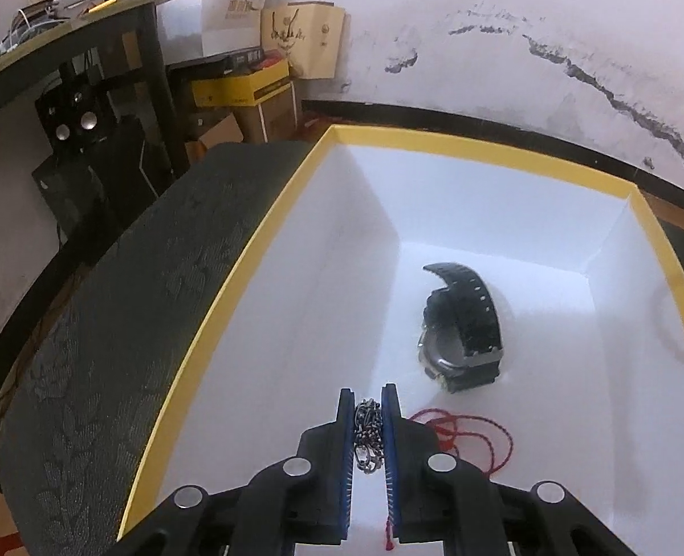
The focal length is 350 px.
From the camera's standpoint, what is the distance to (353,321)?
251 mm

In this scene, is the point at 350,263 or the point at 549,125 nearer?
the point at 350,263

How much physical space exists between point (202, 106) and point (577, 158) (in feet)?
5.21

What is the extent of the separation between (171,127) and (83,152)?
0.24m

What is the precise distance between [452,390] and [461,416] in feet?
0.06

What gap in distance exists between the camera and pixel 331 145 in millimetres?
240

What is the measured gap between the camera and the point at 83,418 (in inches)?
8.02

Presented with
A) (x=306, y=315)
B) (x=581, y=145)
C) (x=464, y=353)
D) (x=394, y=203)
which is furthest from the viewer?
(x=581, y=145)

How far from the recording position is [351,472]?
80 millimetres

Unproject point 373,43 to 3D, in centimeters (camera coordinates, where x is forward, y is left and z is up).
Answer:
(125.3, -11.7, 100.9)

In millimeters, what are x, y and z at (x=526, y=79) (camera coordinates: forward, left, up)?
(1140, -742, 850)

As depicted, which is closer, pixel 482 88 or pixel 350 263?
pixel 350 263

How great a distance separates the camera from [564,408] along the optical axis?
0.19 metres

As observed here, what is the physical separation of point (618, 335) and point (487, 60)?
4.572 feet

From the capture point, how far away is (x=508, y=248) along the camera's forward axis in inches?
10.88

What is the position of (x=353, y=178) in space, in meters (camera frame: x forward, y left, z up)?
(0.268, -0.009, 0.079)

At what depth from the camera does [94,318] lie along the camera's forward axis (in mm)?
272

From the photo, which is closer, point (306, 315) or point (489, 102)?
point (306, 315)

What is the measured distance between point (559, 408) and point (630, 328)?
0.08 meters

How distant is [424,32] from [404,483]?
5.083 feet

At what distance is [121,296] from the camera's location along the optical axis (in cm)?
28.7

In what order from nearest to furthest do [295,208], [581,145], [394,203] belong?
[295,208] → [394,203] → [581,145]

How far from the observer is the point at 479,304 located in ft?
0.60
